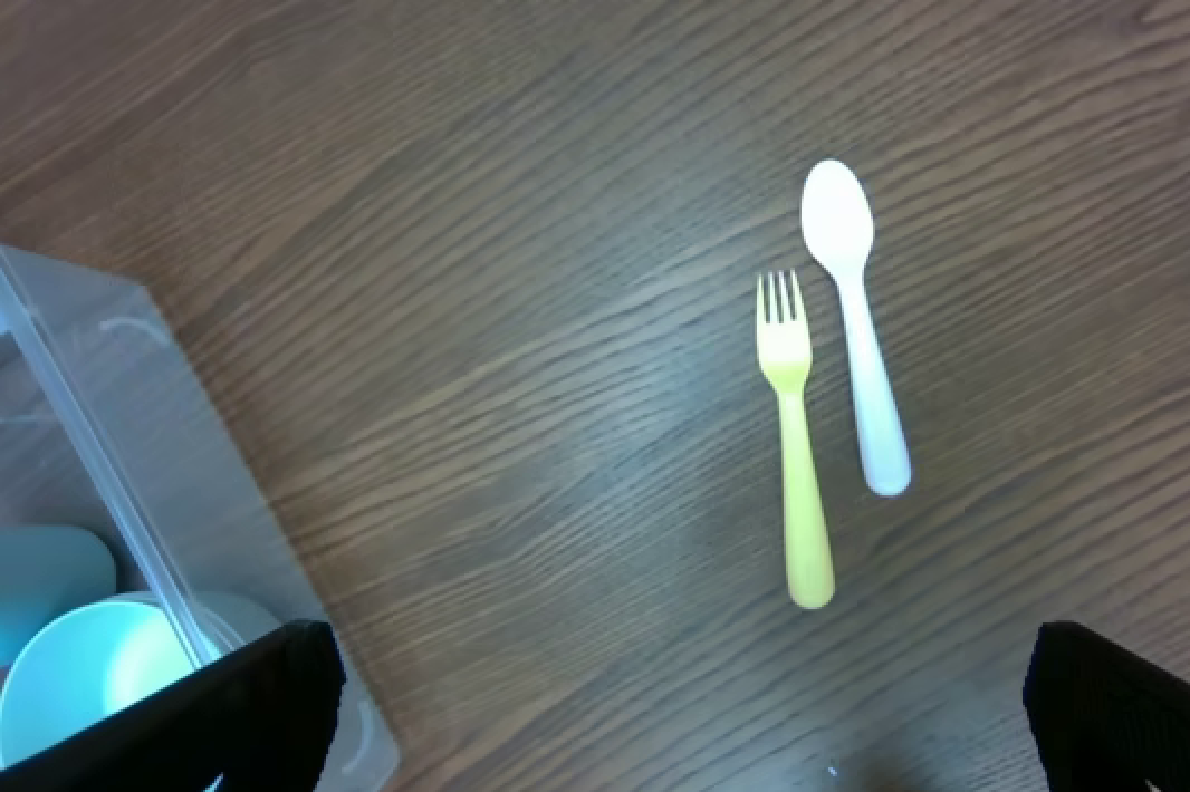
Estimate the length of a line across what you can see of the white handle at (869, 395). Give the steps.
Physical span ≈ 10.3 cm
Edge pixels: (841, 284), (894, 494)
Span in pixels = √((894 - 841)² + (494 - 284)²) = 217 px
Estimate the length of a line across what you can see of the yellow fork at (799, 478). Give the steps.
Physical span ≈ 16.4 cm
Edge pixels: (774, 272), (816, 607)
Span in pixels = √((816 - 774)² + (607 - 272)²) = 338 px
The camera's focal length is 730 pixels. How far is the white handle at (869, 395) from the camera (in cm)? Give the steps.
Distance = focal length · physical span / span in pixels = 730 · 10.3 / 217 = 34.6 cm
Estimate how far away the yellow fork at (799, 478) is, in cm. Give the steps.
Distance = focal length · physical span / span in pixels = 730 · 16.4 / 338 = 35.4 cm
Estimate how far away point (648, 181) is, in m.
0.362
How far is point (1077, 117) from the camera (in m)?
0.342
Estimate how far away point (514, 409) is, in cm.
36.8
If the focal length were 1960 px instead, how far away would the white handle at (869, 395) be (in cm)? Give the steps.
Distance = focal length · physical span / span in pixels = 1960 · 10.3 / 217 = 93.0 cm
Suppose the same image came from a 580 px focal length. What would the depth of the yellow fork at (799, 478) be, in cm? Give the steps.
Distance = focal length · physical span / span in pixels = 580 · 16.4 / 338 = 28.1 cm
